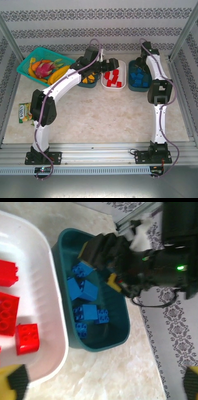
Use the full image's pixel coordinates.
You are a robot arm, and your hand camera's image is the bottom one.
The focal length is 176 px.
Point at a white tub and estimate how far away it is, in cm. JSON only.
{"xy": [49, 264], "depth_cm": 29.2}
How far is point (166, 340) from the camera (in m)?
0.625
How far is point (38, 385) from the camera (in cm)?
29.4
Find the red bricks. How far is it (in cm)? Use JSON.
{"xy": [4, 313], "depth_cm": 25.9}
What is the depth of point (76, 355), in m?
0.362
